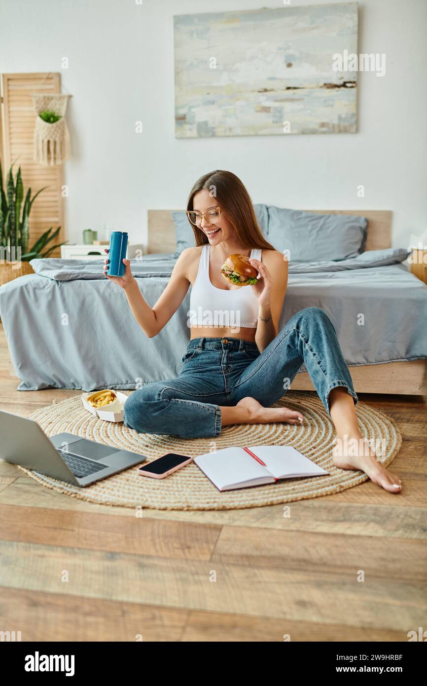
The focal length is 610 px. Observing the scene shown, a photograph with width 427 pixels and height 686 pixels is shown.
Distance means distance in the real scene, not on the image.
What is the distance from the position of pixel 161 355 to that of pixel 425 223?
2726 millimetres

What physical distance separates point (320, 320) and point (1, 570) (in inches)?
46.3

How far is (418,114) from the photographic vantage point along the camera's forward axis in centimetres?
440

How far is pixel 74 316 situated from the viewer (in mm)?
2738

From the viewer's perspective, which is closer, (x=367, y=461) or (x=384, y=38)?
(x=367, y=461)

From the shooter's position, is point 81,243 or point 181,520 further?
point 81,243

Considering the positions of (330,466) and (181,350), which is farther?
(181,350)

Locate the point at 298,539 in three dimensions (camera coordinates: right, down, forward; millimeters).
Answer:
(202, 468, 1457)

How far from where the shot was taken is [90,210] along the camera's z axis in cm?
509

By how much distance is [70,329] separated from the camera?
2.74 metres

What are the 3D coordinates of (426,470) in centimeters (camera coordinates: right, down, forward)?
(65, 39, 186)

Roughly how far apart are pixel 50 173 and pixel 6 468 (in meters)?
3.70

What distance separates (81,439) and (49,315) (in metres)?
0.89

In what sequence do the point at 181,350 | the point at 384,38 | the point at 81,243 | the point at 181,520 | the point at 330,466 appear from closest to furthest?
the point at 181,520
the point at 330,466
the point at 181,350
the point at 384,38
the point at 81,243

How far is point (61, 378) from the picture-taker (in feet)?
9.19

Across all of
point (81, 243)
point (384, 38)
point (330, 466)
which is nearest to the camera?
point (330, 466)

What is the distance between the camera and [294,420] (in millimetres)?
2199

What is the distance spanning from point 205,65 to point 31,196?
70.6 inches

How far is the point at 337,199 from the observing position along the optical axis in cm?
461

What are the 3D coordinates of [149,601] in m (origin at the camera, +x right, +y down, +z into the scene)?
(-0.13, 0.52, 1.22)

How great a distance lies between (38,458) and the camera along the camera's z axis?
1.73m

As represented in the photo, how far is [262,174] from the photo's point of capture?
4699 mm

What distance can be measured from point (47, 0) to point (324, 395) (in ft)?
14.6
